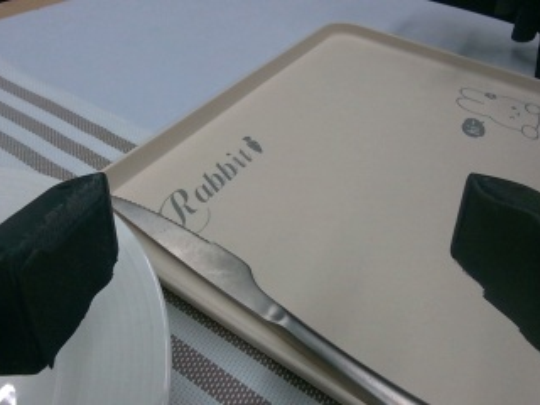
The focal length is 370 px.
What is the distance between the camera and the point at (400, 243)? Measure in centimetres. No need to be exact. ~22 centimetres
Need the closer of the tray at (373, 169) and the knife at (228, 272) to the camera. the knife
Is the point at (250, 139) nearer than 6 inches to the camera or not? no
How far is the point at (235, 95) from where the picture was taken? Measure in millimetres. ~297 millimetres
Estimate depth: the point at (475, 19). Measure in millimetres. ~546 millimetres
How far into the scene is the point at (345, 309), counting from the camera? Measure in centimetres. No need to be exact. ~18 centimetres
